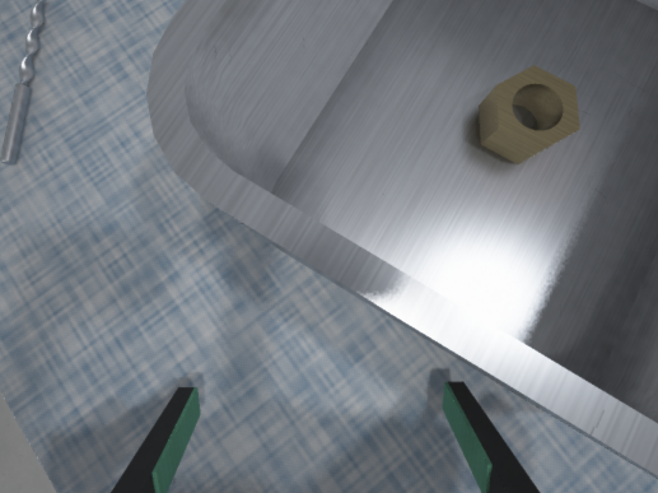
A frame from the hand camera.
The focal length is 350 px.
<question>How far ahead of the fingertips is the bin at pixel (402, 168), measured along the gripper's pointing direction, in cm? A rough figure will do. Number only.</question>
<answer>3</answer>
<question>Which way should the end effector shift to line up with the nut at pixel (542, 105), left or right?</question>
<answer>right</answer>
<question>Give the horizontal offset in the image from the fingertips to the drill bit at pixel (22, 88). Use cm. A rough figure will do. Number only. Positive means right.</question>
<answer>-11</answer>
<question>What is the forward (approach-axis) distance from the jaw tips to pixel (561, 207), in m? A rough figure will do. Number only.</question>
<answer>0.03</answer>
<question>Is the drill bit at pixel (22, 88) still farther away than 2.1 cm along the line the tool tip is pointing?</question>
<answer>yes</answer>
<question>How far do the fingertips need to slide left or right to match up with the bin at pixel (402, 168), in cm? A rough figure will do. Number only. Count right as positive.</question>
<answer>+3</answer>
